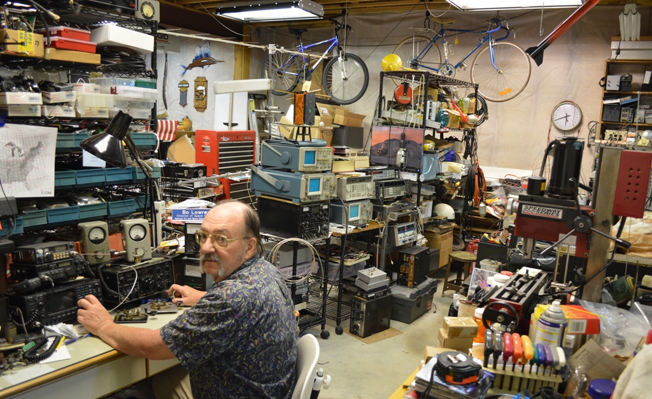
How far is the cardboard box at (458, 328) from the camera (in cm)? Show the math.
Edges: (443, 326), (478, 327)
Real span: about 13.4 cm
Span in pixels = sqrt((478 - 443)^2 + (327 - 326)^2) = 35 px
Focal length: about 490 px
Distance from the camera = focal length * real span / span in pixels = 490 * 13.4 / 35 = 187.6 cm
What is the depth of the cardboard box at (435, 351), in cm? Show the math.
Edges: (425, 362), (451, 349)
Real span: about 10.7 cm
Span in pixels = sqrt((451 - 425)^2 + (362 - 349)^2) = 29 px
Distance from the camera = focal length * real span / span in pixels = 490 * 10.7 / 29 = 180.8 cm
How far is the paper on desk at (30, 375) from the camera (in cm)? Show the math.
Edges: (7, 381), (50, 366)
Real span: about 16.6 cm
Span in pixels = sqrt((50 - 7)^2 + (381 - 366)^2) = 46 px
Distance from the camera = focal length * real span / span in pixels = 490 * 16.6 / 46 = 176.8 cm
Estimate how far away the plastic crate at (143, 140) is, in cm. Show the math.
Edges: (131, 137), (156, 137)
Real span: about 14.6 cm
Span in pixels = 156 - 131 = 25 px
Distance from the camera = focal length * real span / span in pixels = 490 * 14.6 / 25 = 286.2 cm
